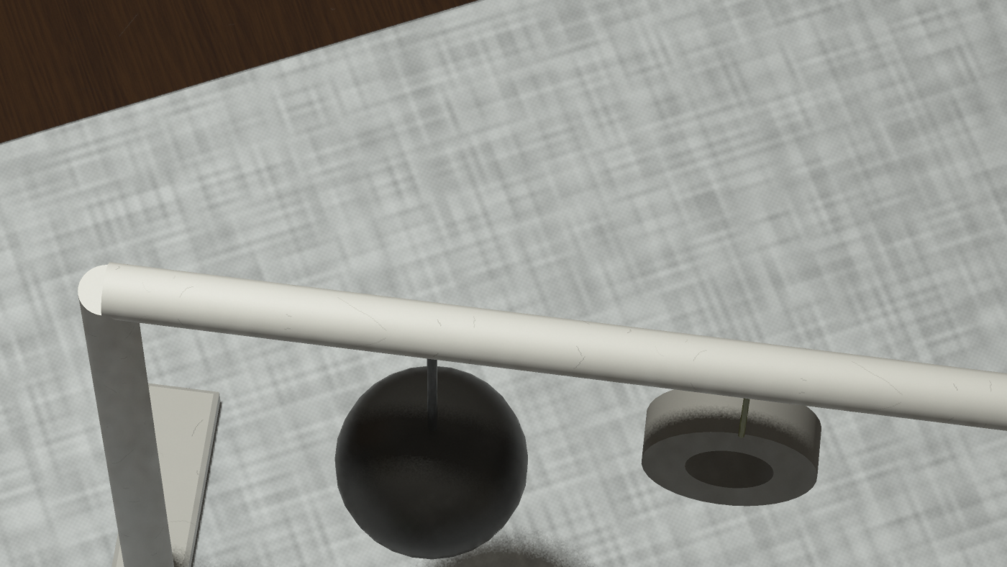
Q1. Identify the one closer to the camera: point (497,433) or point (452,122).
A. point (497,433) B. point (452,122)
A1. A.

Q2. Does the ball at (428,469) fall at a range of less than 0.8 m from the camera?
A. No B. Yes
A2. A.

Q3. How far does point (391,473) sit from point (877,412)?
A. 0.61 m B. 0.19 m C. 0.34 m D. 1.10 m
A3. B.

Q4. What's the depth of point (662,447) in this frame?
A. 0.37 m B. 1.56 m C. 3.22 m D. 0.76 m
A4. B.

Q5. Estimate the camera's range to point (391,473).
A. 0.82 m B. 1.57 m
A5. B.

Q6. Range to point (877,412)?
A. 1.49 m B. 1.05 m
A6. A.

